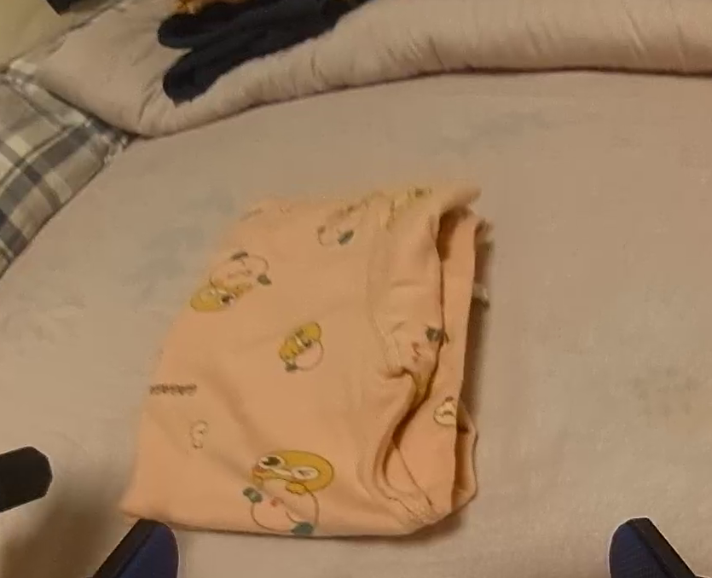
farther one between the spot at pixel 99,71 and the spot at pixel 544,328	The spot at pixel 99,71
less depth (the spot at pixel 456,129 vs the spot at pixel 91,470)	The spot at pixel 91,470
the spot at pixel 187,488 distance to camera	22 cm
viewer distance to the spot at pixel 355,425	20 cm
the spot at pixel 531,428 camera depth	20 cm
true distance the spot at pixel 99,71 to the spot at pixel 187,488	75 cm
